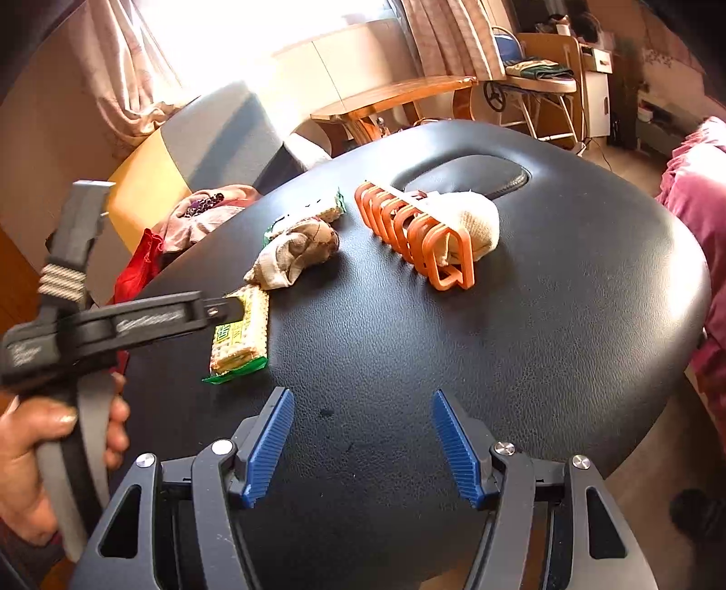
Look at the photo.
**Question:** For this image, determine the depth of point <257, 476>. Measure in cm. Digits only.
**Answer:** 6.6

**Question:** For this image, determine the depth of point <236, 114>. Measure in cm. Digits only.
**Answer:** 71.5

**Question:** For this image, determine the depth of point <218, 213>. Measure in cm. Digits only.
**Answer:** 57.4

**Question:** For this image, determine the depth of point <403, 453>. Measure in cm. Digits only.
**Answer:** 13.4

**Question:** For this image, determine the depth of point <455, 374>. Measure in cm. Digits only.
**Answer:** 15.1

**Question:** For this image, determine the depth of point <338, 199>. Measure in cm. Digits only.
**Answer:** 30.2

